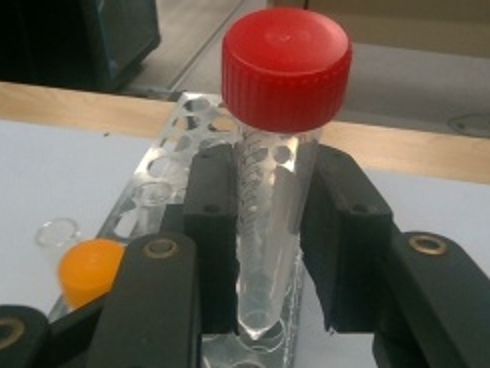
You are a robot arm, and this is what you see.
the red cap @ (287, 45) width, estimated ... 1.8 cm.
